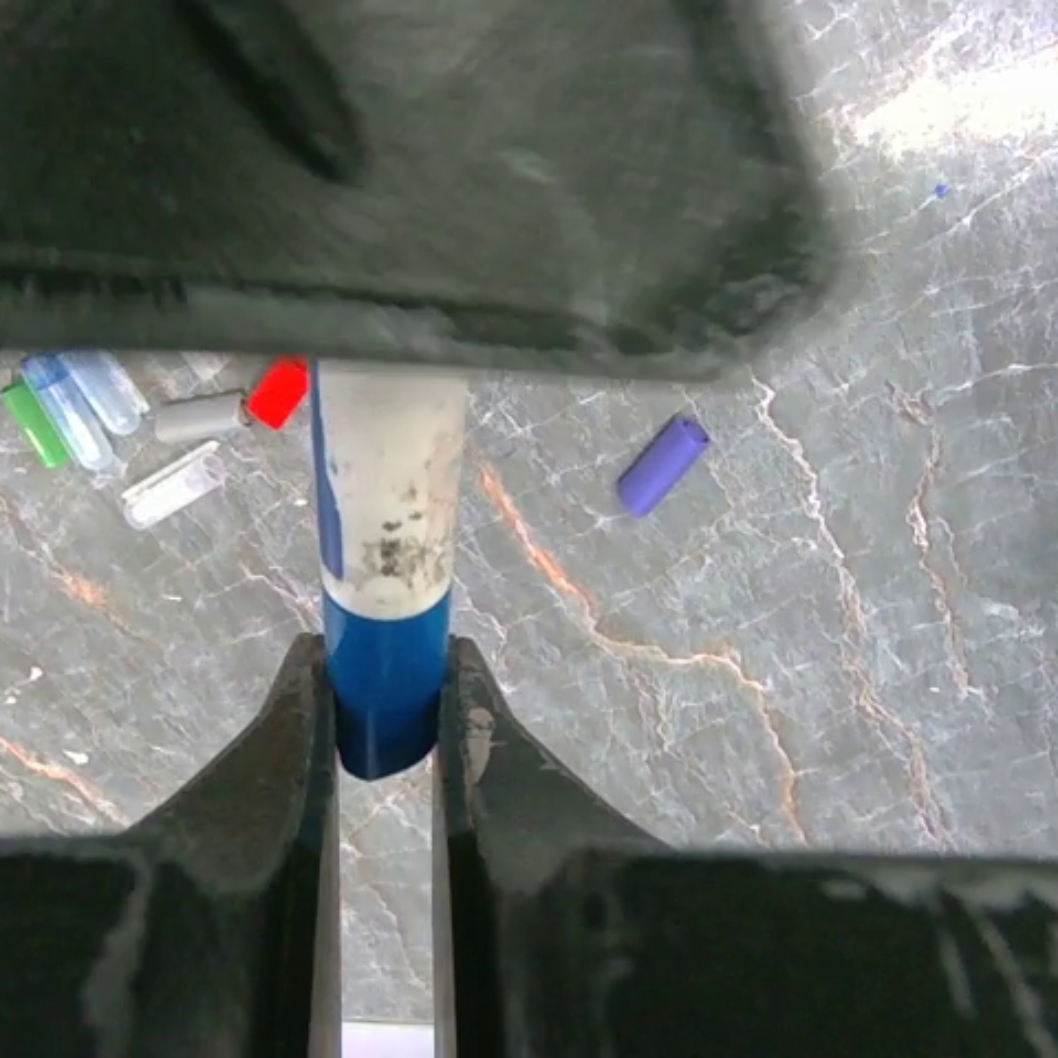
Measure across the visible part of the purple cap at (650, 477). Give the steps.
Physical size: about 3.4 cm
Opposite edges: (623, 509), (698, 422)
Size in pixels = sqrt((698 - 623)^2 + (509 - 422)^2) = 115 px
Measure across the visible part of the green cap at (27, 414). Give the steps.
Physical size: about 3.2 cm
Opposite edges: (8, 383), (60, 465)
Size in pixels = sqrt((60 - 8)^2 + (465 - 383)^2) = 97 px
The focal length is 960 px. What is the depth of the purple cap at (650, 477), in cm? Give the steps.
Distance from the camera = focal length * physical size / size in pixels = 960 * 3.4 / 115 = 28.4 cm
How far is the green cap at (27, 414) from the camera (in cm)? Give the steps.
Distance from the camera = focal length * physical size / size in pixels = 960 * 3.2 / 97 = 31.7 cm
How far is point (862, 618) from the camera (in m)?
0.30
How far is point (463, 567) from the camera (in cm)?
32.2
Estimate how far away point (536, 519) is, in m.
0.31
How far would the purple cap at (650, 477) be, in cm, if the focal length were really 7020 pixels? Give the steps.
Distance from the camera = focal length * physical size / size in pixels = 7020 * 3.4 / 115 = 207.5 cm
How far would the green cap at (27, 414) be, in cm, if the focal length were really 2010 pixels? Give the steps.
Distance from the camera = focal length * physical size / size in pixels = 2010 * 3.2 / 97 = 66.3 cm
